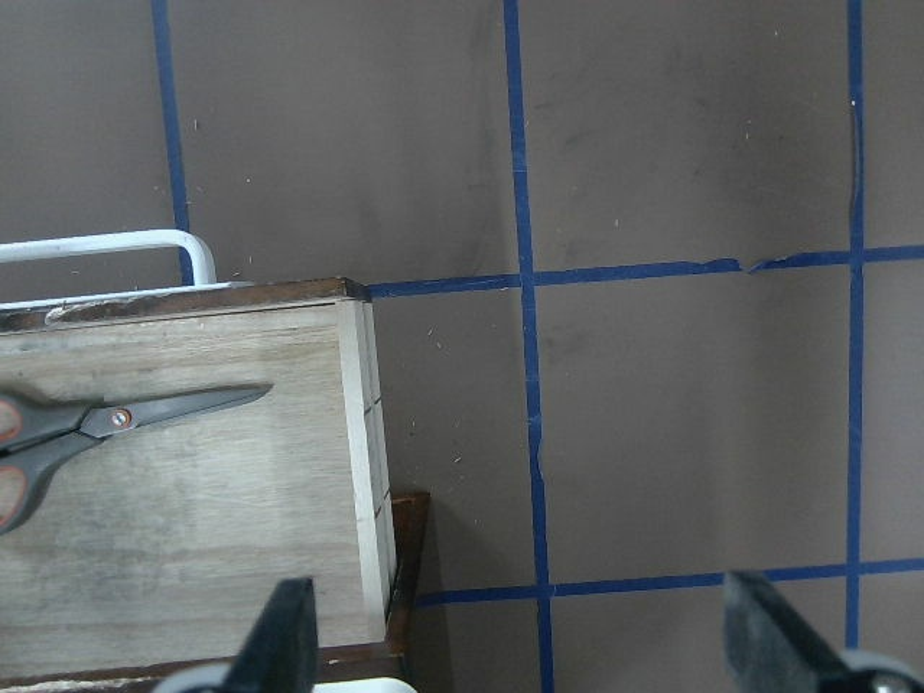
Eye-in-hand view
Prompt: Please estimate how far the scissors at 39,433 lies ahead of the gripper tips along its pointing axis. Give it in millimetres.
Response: About 203 millimetres

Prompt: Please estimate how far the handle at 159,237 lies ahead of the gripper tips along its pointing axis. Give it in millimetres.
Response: About 184 millimetres

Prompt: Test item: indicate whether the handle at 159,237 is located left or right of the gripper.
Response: Left

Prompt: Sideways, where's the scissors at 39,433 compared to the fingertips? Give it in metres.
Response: 0.246 metres to the left

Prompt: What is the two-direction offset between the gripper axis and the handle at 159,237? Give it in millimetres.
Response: 166 millimetres to the left, then 95 millimetres up

